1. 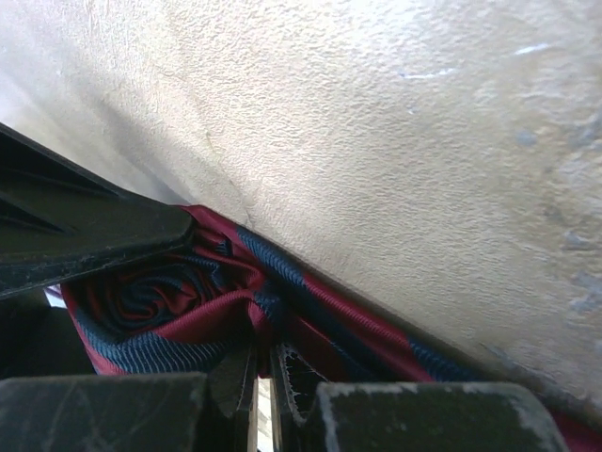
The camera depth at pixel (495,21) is 5.4 centimeters.
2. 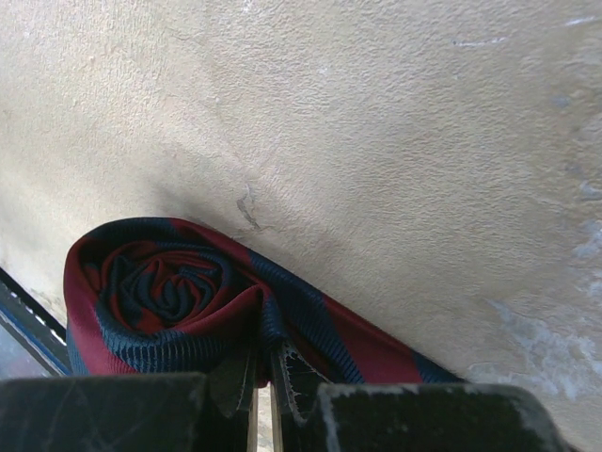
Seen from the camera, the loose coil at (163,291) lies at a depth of 12.0 centimeters.
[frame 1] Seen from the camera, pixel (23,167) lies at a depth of 13.1 centimeters.
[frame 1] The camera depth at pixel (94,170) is 19.1 centimeters.
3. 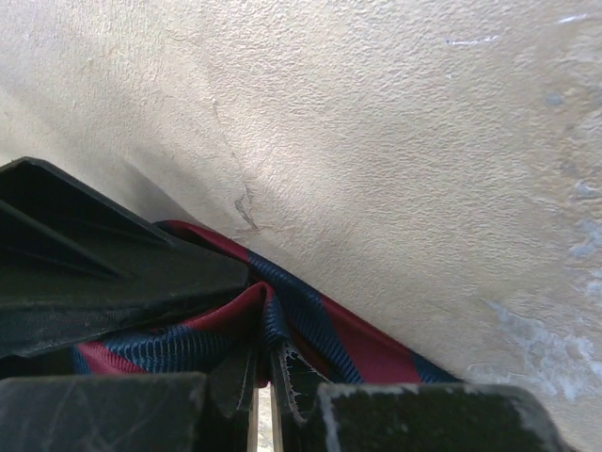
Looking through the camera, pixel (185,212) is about 14.6 centimeters away.
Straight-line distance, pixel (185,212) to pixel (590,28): 12.1 centimeters.
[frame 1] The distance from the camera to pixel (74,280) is 12.5 centimeters.
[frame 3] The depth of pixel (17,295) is 9.5 centimeters.
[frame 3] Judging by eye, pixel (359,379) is 12.1 centimeters from the camera.
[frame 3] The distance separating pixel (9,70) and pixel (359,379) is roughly 17.8 centimeters.
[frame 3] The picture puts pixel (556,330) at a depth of 9.5 centimeters.
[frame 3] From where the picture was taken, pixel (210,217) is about 14.0 centimeters away.
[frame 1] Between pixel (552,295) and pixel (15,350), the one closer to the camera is pixel (552,295).
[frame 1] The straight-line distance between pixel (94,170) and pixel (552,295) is 19.0 centimeters.
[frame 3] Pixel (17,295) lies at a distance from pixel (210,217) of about 6.3 centimeters.
